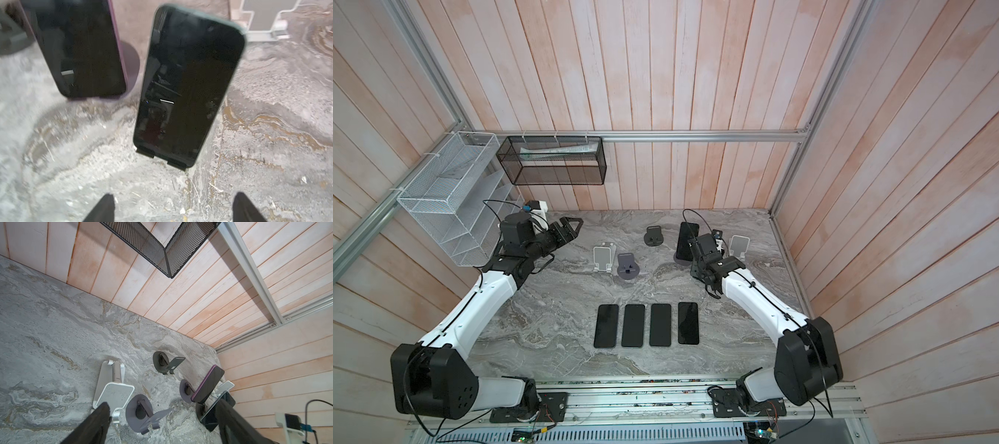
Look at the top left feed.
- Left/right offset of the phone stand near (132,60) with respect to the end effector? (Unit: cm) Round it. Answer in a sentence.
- The left-right offset of the phone stand near (132,60) with respect to the end effector is 5 cm to the left.
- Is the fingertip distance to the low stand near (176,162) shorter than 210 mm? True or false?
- true
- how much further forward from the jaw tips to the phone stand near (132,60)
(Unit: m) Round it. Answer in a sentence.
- Projected onto the approach axis, the distance from the fingertips to the phone stand near (132,60) comes to 0.19 m.
